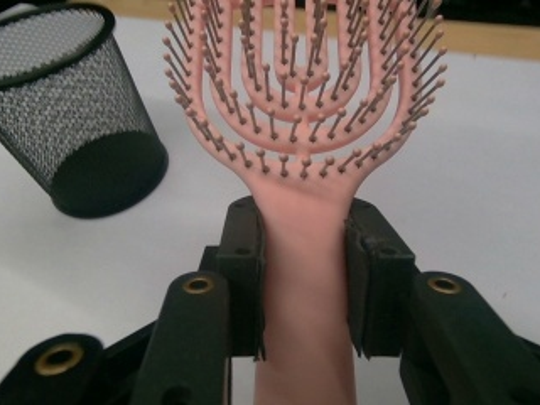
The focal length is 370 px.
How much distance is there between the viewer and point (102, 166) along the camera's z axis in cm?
21.0

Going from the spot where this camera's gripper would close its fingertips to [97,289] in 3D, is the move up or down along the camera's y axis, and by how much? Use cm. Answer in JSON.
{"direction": "down", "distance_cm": 4.1}

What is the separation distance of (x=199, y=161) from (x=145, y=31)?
24.9cm

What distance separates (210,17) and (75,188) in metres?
0.164

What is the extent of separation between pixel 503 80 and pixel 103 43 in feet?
0.885

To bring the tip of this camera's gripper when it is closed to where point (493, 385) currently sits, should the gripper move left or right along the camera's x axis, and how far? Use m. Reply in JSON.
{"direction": "right", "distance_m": 0.020}

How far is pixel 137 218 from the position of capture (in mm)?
228

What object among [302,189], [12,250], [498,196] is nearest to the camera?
[302,189]

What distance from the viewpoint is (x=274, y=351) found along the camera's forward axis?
0.077m

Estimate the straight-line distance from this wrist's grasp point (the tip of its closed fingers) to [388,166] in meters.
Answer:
0.136

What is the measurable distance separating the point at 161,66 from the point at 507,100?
0.965ft

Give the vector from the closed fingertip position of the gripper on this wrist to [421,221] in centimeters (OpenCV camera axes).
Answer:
(7.3, 0.4, 8.6)

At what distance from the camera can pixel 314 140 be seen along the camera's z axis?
0.080 meters

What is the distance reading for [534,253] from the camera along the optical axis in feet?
0.582

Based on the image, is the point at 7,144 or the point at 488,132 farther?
the point at 488,132

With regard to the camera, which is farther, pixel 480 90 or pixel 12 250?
pixel 480 90

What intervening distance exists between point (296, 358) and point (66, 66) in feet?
0.528

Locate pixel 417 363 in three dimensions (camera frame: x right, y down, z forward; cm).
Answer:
(2.6, 2.9, 6.5)

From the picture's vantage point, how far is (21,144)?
0.187 m

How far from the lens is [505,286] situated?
169 millimetres

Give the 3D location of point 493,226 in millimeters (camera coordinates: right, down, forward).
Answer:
(116, 13, 190)

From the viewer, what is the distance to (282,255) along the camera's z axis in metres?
0.078

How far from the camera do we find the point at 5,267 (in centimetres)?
21.6

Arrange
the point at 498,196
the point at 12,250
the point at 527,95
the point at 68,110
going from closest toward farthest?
the point at 68,110 → the point at 498,196 → the point at 12,250 → the point at 527,95

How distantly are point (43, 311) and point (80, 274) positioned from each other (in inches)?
1.00

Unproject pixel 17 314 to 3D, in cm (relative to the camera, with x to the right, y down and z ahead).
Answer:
(-13.5, 6.0, 19.4)
